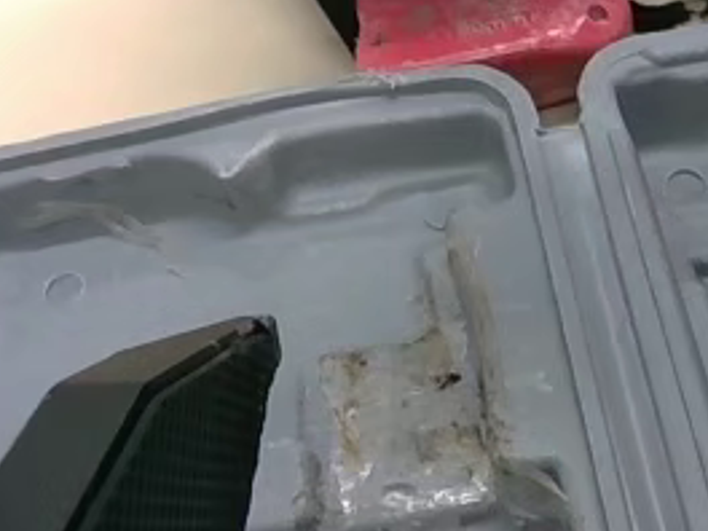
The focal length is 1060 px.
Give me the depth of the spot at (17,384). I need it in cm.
Depth: 20.8 cm.
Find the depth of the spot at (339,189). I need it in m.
0.212 m, roughly.
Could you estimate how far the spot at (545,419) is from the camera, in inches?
The camera is 6.2 in from the spot at (545,419).
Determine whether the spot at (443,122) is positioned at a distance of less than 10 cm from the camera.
no
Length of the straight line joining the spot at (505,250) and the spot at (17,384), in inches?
Straight line: 3.8 in.
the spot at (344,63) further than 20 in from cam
no
